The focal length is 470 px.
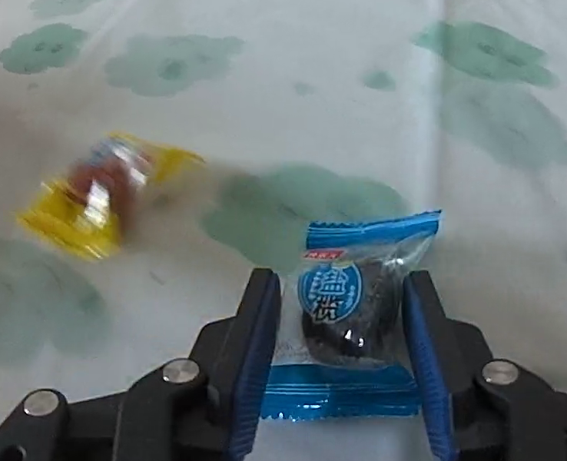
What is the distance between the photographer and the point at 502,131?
6.37 inches

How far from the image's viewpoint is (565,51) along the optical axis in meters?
0.184

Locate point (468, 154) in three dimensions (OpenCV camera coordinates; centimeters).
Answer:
(6.6, -2.6, 15.7)

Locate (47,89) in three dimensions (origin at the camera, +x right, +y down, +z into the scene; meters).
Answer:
(-0.118, -0.064, 0.204)

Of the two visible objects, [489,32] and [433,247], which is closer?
[433,247]

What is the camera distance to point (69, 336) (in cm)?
13.6

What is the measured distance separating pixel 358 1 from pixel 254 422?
8.10 inches

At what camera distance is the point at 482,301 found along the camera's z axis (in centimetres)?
12.8

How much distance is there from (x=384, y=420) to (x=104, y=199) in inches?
3.97

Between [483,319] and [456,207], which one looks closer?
[483,319]

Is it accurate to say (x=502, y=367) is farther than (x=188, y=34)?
No

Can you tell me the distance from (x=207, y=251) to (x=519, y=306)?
96 mm

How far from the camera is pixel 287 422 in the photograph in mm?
117

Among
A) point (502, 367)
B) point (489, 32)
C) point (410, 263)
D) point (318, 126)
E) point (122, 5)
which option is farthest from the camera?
point (122, 5)

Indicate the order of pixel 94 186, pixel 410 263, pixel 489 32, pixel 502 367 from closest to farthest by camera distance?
pixel 502 367 → pixel 410 263 → pixel 94 186 → pixel 489 32

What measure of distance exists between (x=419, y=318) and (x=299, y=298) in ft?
0.095

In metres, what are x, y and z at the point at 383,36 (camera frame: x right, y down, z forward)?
(0.045, -0.088, 0.199)

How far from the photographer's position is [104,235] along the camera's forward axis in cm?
13.2

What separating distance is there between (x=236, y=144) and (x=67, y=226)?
68 mm

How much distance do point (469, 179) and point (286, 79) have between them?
0.280ft

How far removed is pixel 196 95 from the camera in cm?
18.9

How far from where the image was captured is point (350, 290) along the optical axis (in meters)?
0.105

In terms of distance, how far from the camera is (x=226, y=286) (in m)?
0.141
